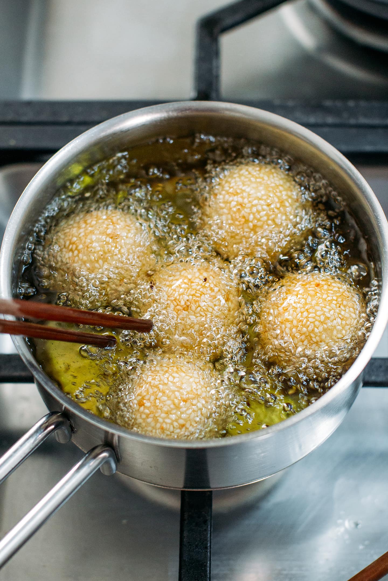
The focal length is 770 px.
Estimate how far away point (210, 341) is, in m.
0.33
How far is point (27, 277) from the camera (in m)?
0.35
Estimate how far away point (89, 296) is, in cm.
33.9
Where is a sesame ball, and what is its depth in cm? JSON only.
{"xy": [97, 255], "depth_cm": 33.4}
